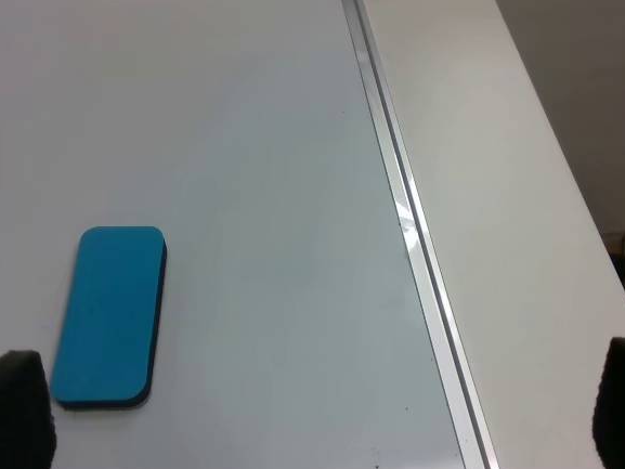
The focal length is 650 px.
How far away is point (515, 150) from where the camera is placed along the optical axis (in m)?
0.47

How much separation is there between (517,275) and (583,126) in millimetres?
581

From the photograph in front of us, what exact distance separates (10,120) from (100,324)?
199 mm

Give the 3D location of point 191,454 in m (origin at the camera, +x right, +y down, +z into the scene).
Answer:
(-0.064, 0.115, 0.342)

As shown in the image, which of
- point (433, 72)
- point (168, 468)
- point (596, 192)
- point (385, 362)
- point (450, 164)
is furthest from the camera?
point (596, 192)

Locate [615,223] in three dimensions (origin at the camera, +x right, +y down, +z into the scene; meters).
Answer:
(0.517, -0.018, 1.129)

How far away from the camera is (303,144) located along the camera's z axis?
0.47m

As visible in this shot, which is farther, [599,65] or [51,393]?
[599,65]

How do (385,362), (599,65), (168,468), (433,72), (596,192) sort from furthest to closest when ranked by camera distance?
1. (596,192)
2. (599,65)
3. (433,72)
4. (385,362)
5. (168,468)

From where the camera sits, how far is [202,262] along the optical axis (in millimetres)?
413

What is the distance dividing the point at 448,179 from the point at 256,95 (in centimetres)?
16.1

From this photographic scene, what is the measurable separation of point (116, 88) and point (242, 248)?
0.597 feet

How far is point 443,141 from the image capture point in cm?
47.7

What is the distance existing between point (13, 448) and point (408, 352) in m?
0.30

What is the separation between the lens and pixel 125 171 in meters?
0.46

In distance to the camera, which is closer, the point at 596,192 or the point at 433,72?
the point at 433,72

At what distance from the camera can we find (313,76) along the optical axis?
1.695 ft

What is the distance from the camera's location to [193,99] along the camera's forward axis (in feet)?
1.64

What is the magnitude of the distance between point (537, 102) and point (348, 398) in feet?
0.93

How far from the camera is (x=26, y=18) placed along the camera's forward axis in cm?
55.6

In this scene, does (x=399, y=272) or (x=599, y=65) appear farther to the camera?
(x=599, y=65)

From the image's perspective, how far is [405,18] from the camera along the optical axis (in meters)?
0.56

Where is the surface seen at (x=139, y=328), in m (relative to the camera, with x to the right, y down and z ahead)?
(-0.100, 0.054, 0.375)
